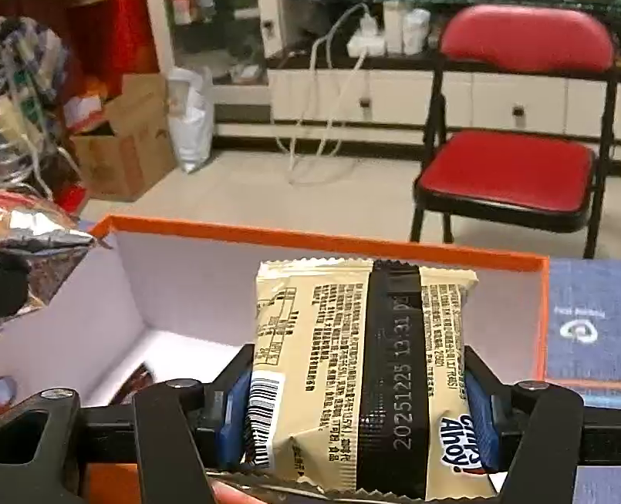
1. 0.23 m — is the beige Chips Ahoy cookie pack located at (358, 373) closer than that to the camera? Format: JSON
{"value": true}
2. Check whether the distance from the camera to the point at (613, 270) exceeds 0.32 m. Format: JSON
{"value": true}
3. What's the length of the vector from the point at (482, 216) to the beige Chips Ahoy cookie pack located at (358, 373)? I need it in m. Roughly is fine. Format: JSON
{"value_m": 0.76}
